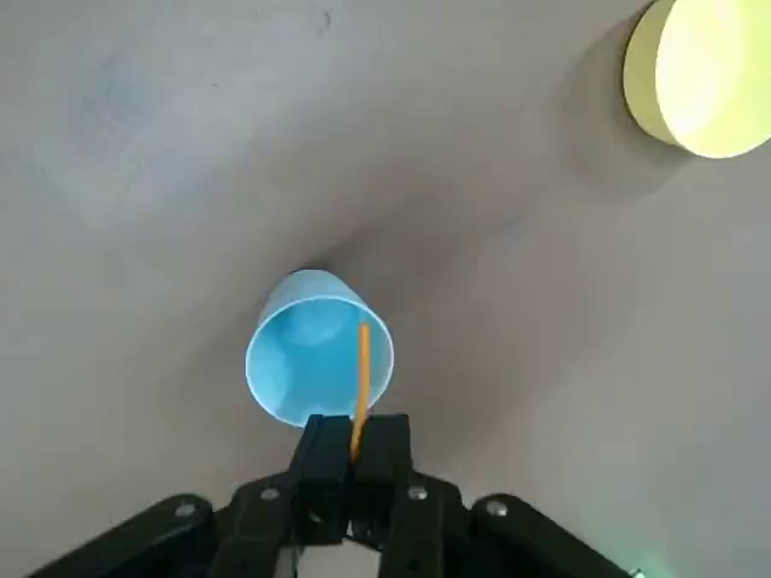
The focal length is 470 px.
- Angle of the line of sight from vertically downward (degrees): 22 degrees
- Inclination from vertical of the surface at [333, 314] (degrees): 77 degrees
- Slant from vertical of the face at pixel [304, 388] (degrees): 6 degrees
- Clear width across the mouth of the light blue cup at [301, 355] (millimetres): 71 millimeters
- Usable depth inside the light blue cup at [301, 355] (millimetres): 73 millimeters
